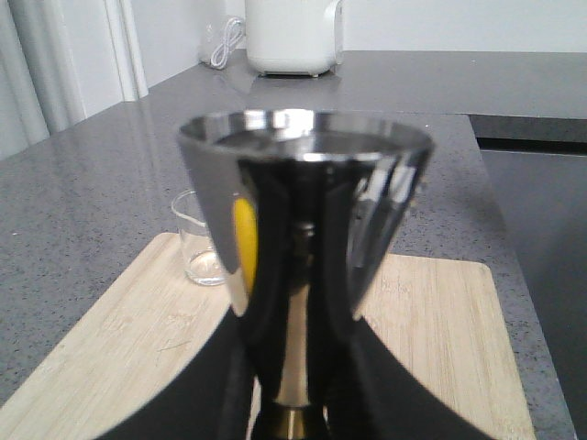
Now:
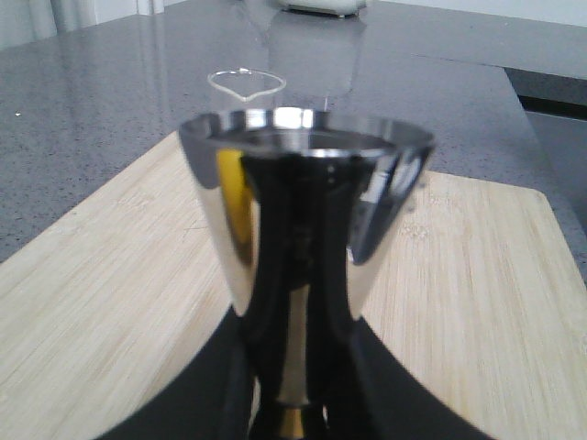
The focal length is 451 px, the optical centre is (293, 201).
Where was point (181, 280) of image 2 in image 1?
hidden
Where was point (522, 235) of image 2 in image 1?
[463, 317]
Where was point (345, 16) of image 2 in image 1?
[319, 76]
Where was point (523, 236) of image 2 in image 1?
[464, 319]
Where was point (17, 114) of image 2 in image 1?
[14, 233]
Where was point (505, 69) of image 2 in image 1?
[470, 116]
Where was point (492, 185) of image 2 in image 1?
[440, 263]
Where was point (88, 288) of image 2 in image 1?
[74, 425]
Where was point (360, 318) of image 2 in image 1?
on the gripper
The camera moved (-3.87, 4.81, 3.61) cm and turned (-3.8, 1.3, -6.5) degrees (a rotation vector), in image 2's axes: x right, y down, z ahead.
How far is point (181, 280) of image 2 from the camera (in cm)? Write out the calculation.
Same point in image 1: hidden, so can't triangulate
Estimated depth ≈ 21.6 cm
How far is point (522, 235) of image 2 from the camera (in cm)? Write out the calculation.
Same point in image 1: (463, 317)
Lens distortion: small
Without the rotation = (463, 317) rotated by (3.8, -1.3, 6.5) degrees = (437, 302)
Parallax in x = 437 − 522 = -85 px
Pixels from centre = 437 − 293 = 144 px
Depth = (focal length × move right − pixels from centre × move ahead) ÷ parallax = (451 × (-3.87) − 144 × 3.61) ÷ (-85) = (-1745.37 − 519.84) ÷ (-85) = -2265.21 ÷ (-85) = 26.6 cm
